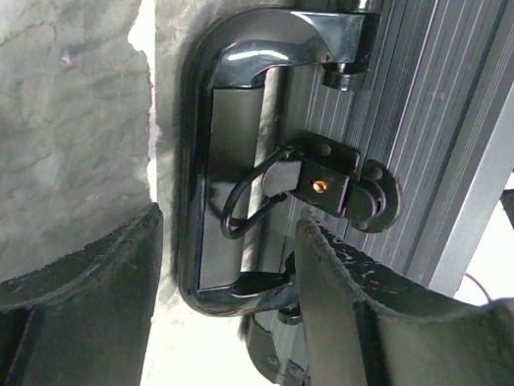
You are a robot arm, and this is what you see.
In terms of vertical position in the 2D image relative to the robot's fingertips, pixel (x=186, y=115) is further up.
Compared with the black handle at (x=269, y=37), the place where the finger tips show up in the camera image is lower.
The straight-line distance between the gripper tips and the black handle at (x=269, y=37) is 6 cm.
